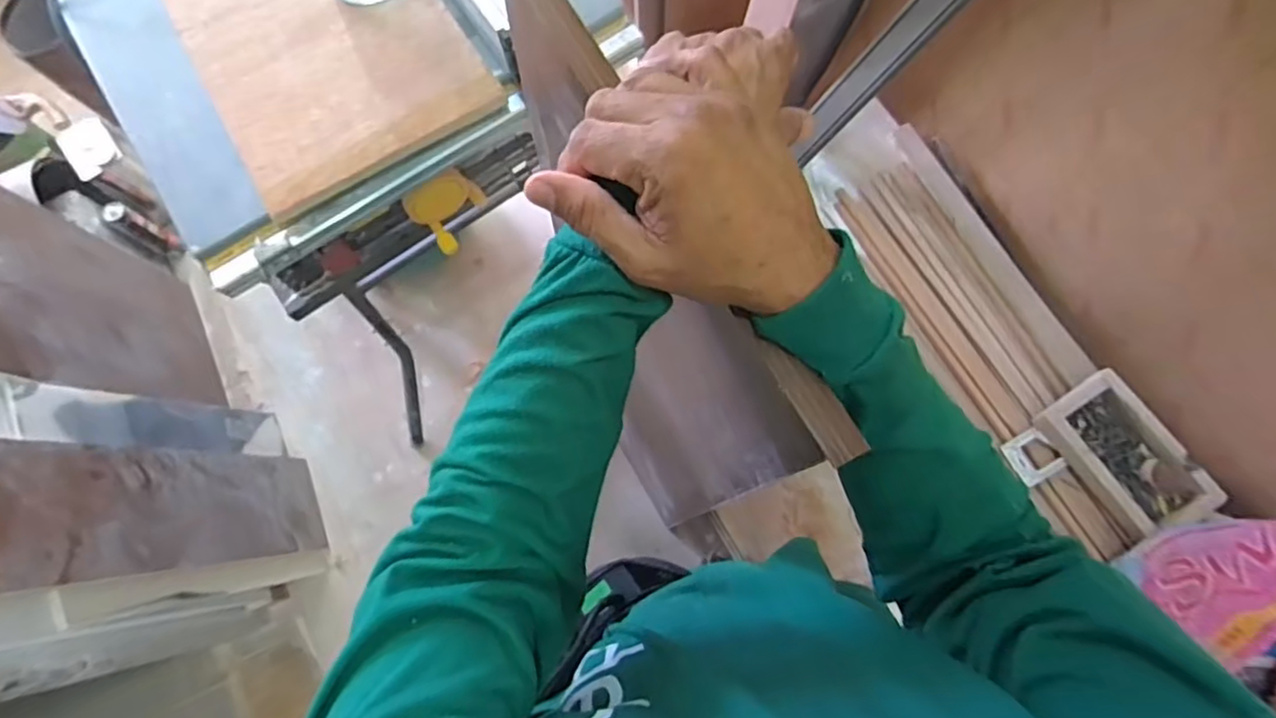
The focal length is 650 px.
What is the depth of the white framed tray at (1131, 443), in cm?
90.1
